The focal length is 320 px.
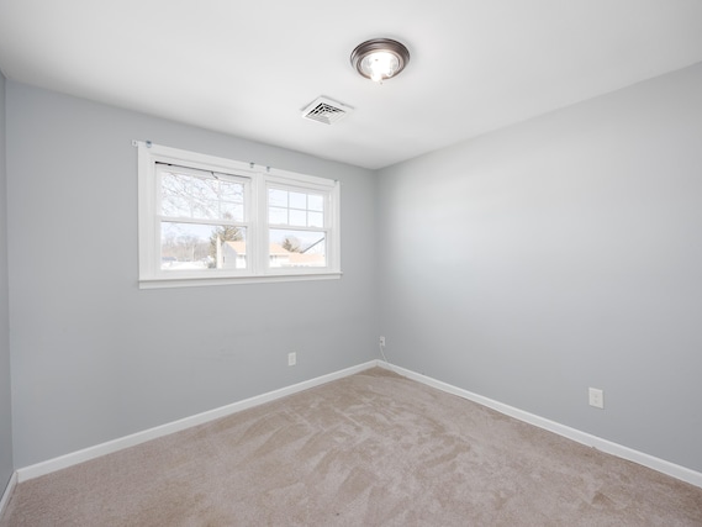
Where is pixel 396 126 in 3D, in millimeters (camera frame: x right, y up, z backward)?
(392, 1153, -2653)

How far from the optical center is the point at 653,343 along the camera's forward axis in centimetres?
192

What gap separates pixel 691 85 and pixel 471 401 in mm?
2710

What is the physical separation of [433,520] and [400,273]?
2.36 metres

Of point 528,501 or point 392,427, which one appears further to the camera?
point 392,427

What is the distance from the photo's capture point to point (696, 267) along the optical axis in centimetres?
177

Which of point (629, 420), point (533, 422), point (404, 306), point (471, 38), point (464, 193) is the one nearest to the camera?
point (471, 38)

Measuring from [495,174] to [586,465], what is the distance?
7.27 feet

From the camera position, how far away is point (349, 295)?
367cm

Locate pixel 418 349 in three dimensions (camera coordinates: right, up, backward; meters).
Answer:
(0.75, -0.94, -3.42)

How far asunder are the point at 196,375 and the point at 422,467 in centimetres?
186

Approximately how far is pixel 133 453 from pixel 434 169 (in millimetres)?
3418

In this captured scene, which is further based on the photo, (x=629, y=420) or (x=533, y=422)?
(x=533, y=422)

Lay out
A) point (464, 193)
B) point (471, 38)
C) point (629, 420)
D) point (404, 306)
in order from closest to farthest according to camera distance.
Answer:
point (471, 38) → point (629, 420) → point (464, 193) → point (404, 306)

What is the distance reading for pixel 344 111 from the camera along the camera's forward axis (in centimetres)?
238

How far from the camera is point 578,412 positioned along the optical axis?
87.6 inches

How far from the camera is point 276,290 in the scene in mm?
3098

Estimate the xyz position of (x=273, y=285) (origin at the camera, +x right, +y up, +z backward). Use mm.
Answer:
(-737, -214, -3078)

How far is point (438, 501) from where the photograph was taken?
1.71 m

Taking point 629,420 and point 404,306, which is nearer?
point 629,420

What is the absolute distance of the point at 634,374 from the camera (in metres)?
1.98

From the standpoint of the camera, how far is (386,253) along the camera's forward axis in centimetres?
379

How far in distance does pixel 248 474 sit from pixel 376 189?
309cm
